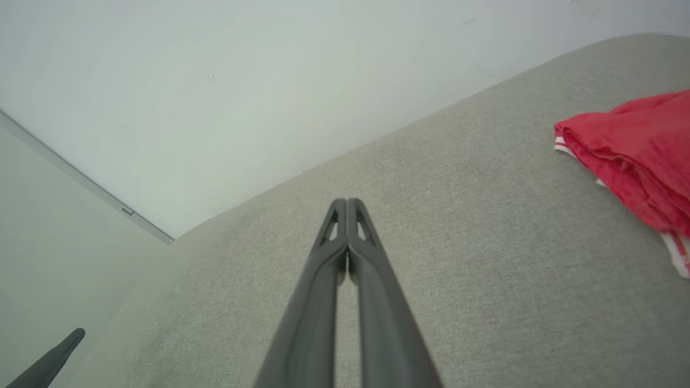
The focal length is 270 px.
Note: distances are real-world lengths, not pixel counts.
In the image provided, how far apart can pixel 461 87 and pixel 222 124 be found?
603 mm

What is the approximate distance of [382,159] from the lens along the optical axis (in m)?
0.406

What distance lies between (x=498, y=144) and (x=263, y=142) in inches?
23.29

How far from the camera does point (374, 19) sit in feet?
1.716

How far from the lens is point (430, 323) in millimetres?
199

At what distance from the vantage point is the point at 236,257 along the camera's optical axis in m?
0.418

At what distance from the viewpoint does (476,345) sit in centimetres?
17.6

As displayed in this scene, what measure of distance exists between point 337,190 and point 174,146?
629 mm

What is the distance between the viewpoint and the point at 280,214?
44.8cm

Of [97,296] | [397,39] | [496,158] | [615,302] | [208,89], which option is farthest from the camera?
[97,296]

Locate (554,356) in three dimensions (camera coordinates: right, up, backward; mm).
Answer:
(127, -100, -152)

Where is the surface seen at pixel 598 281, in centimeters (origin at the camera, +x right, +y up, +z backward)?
(16.4, -5.9, -16.3)

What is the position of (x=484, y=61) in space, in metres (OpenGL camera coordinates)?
(0.296, 0.273, -0.548)

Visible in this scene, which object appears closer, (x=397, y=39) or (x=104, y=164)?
(x=397, y=39)

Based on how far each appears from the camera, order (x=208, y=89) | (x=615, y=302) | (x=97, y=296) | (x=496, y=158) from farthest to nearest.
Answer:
(x=97, y=296), (x=208, y=89), (x=496, y=158), (x=615, y=302)

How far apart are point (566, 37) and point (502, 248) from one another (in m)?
0.558

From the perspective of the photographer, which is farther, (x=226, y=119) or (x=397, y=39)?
(x=226, y=119)

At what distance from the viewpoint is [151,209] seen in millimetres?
963

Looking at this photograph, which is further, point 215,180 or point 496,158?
point 215,180

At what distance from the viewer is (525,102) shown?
0.330 meters

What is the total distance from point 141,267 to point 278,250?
2.949ft

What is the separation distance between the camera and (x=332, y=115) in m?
0.657

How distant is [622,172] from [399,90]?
0.483m
